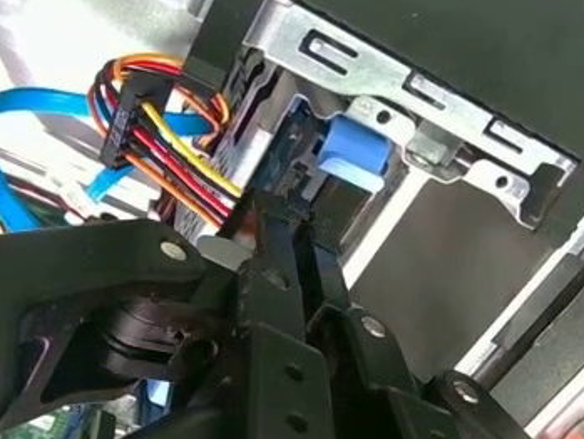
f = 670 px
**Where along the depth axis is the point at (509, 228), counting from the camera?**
20.6 centimetres

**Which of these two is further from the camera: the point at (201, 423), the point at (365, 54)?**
the point at (365, 54)

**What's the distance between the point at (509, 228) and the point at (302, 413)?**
14.1 centimetres

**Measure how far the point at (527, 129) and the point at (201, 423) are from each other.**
10.5 centimetres

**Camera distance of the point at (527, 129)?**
15.3 centimetres

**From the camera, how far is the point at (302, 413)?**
8.2 centimetres

